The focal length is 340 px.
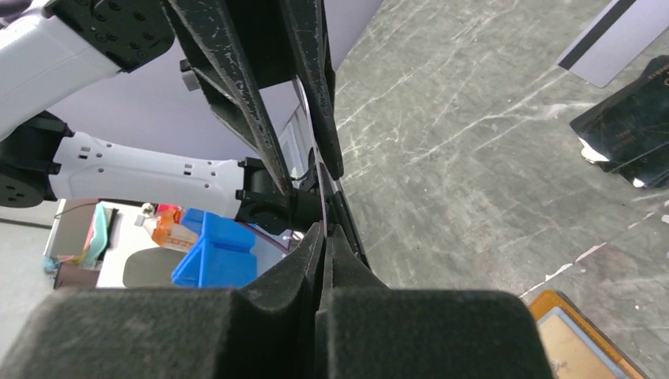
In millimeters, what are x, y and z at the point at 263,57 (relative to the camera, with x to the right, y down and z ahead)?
(-38, -65, 169)

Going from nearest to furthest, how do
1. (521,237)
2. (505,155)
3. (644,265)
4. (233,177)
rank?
(644,265)
(521,237)
(505,155)
(233,177)

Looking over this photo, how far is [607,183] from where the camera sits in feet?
0.83

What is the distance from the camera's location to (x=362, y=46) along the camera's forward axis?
59.6cm

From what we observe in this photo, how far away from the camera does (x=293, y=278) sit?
85mm

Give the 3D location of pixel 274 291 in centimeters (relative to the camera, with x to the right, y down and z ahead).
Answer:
(-1.4, 2.3, 7.5)

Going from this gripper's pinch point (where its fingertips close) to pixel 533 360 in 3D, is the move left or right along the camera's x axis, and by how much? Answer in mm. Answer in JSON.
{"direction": "right", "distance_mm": 22}

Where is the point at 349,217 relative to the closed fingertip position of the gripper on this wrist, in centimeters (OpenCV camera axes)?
(1.8, 2.4, 34.6)

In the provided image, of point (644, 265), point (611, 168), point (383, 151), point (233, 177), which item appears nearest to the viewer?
point (644, 265)

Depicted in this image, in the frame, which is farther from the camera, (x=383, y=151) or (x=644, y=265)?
(x=383, y=151)

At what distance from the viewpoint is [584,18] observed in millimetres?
299

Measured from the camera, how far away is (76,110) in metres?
0.61

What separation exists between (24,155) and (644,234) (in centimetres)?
53.3

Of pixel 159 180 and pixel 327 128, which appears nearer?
pixel 327 128

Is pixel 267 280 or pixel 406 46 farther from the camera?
pixel 406 46

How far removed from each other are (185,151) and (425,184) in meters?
0.55

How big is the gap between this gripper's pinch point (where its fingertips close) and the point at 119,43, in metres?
0.20

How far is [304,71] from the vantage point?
0.13m

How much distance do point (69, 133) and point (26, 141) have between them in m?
0.04

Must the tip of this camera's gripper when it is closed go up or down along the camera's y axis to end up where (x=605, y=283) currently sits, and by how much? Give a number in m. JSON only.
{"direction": "down", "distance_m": 0.048}

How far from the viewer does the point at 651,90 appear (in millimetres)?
241

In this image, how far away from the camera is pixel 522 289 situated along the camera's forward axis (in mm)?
281

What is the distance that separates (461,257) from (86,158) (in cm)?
40.9

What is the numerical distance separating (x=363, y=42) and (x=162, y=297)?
0.63m

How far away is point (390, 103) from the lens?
1.609ft

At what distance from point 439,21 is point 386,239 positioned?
29.6cm

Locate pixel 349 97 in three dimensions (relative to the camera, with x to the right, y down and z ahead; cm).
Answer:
(1.4, -15.5, 58.8)
